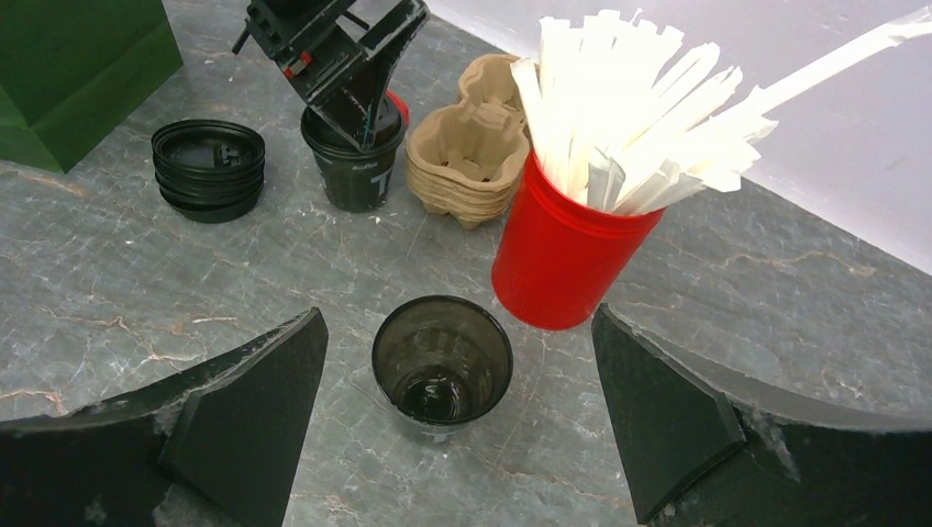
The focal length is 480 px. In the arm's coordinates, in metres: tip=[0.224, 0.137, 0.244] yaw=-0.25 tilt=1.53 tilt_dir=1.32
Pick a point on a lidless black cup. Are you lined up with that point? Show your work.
Lidless black cup: pixel (441, 348)
Going straight down, the gripper lands at: (416, 487)
Error right in the image ≈ 0.011 m
Error up in the image ≈ 0.094 m
Image right, in the arm's axes = (cos(yaw), sin(yaw)) = (cos(-0.25), sin(-0.25)) = (0.969, -0.247)
Image up, in the arm's axes = (-sin(yaw), cos(yaw)) = (0.247, 0.969)
Move = error right × image right + error up × image up = 0.011 × (0.969, -0.247) + 0.094 × (0.247, 0.969) = (0.034, 0.088) m
Target = tip + move = (0.224, 0.137) + (0.034, 0.088) = (0.258, 0.225) m
Distance to move = √(0.034² + 0.088²) = 0.094 m
Lined up (within 0.02 m)? 0.094 ≥ 0.02, so no
